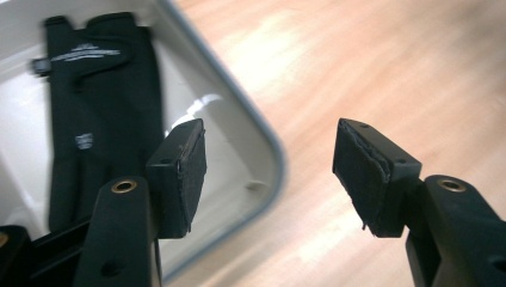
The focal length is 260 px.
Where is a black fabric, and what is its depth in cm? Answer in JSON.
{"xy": [104, 80], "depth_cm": 23.2}
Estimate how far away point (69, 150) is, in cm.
21.7
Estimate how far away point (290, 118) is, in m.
0.276
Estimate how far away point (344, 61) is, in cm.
30.6
